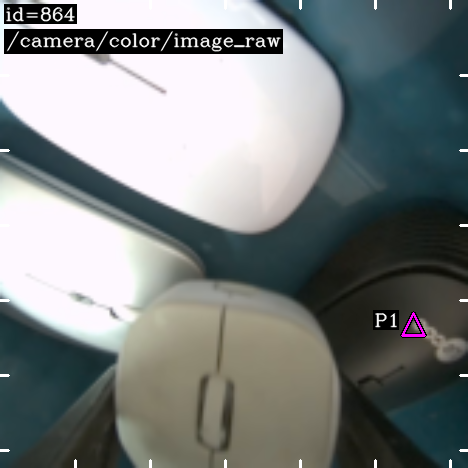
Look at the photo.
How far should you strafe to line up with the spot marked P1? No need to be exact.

Right: 60 millimeters.

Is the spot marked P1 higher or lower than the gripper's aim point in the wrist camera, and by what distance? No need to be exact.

Up: 25 millimeters.

